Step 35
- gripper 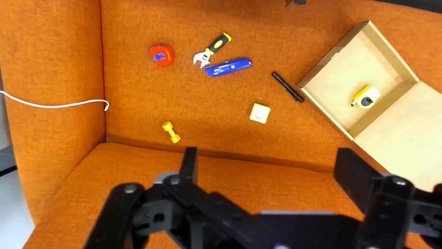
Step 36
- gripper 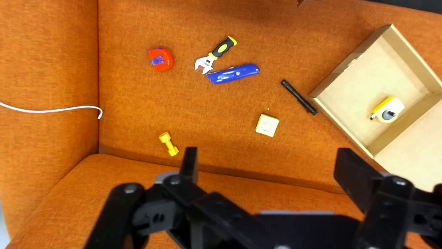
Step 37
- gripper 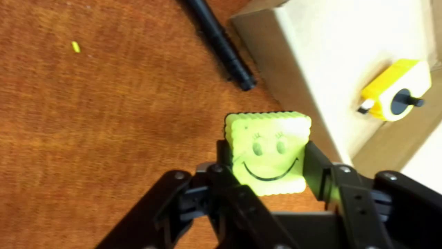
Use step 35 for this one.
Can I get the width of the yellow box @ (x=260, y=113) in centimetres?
5.7 cm or so.

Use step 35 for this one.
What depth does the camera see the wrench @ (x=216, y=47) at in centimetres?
About 73.7 cm from the camera.

